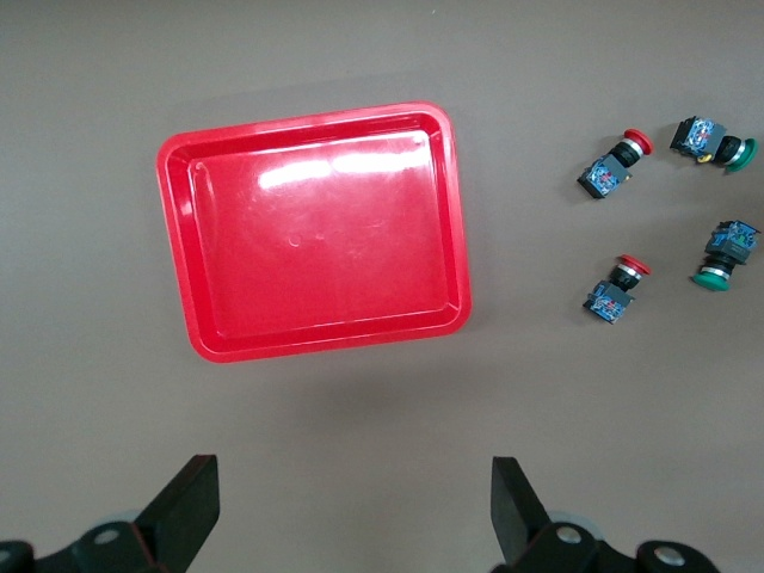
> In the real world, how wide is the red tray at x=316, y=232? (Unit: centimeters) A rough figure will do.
Looks like 33 centimeters.
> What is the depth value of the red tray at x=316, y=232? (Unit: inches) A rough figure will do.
Its depth is about 22 inches.
